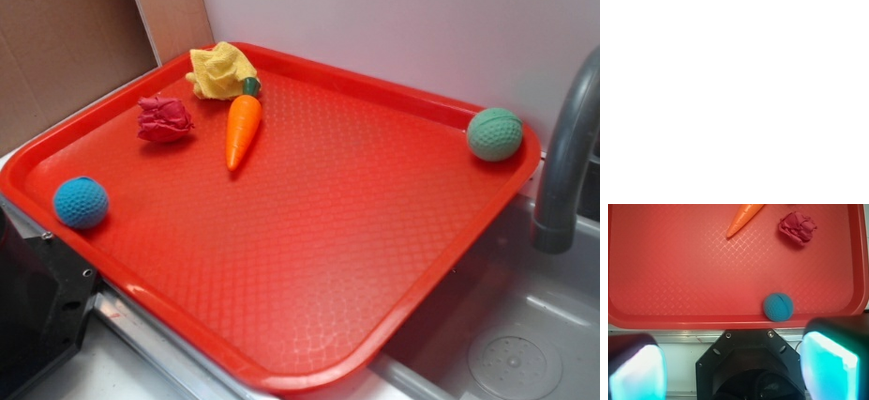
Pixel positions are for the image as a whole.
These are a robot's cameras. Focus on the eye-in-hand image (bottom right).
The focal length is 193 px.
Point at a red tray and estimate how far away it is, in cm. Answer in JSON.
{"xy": [674, 311], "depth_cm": 28.5}
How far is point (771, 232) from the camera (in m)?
0.295
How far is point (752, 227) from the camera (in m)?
0.295
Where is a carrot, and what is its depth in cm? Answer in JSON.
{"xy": [749, 208], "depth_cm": 27.8}
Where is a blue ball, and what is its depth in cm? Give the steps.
Position in the image: (778, 306)
Edges: (763, 307), (793, 307)
Span in pixels = 793 - 763 = 30 px
Actual span ≈ 4.0 cm
Depth = focal length × actual span / span in pixels = 193 × 4.0 / 30 = 25.7 cm
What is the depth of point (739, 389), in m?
0.195
